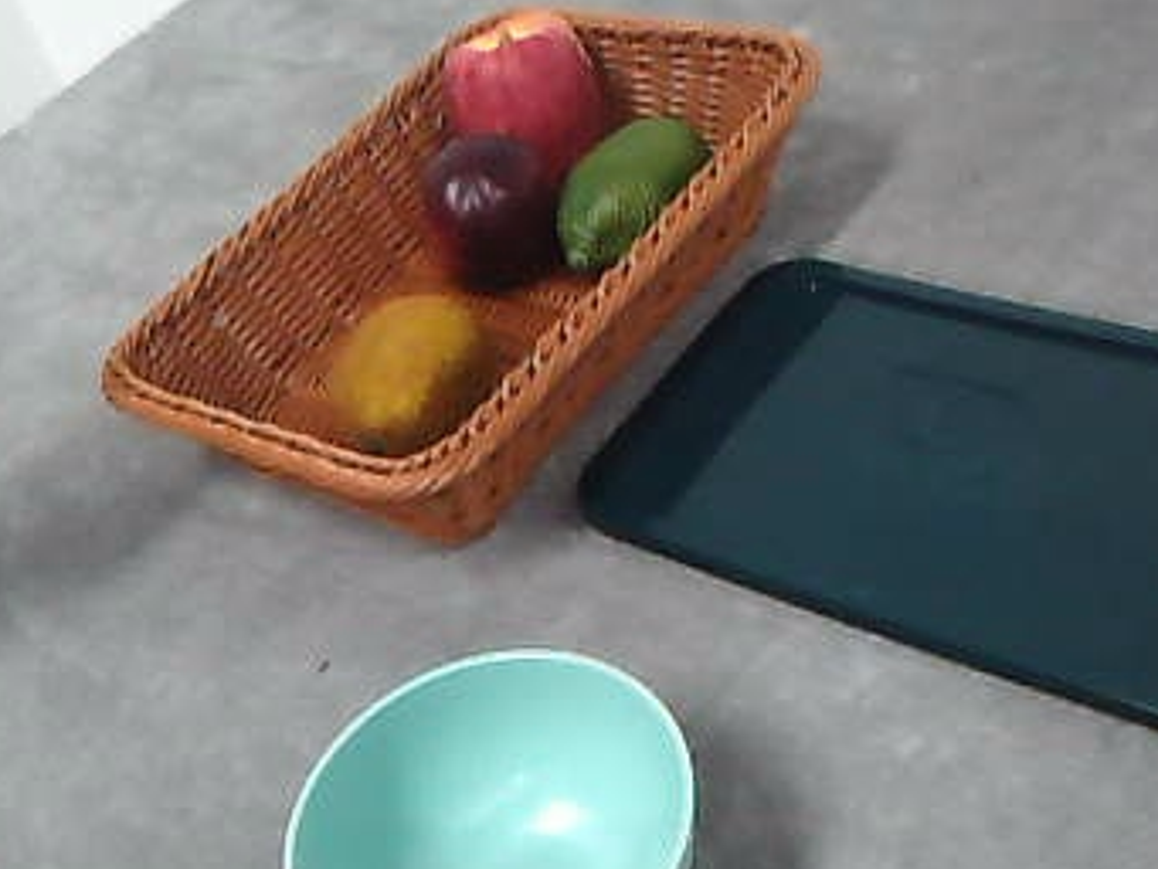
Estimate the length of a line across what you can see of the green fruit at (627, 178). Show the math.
Physical size ≈ 7.3 cm
Endpoints: (562, 252), (680, 120)
Size in pixels = √((680 − 562)² + (252 − 120)²) = 177 px
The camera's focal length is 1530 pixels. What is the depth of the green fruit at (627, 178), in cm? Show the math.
Distance from the camera = focal length × physical size / size in pixels = 1530 × 7.3 / 177 = 63.1 cm
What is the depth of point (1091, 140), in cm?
65.7
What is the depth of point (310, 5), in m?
0.938
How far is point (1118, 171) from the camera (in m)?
0.640
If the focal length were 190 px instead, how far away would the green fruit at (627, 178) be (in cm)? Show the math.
Distance from the camera = focal length × physical size / size in pixels = 190 × 7.3 / 177 = 7.8 cm
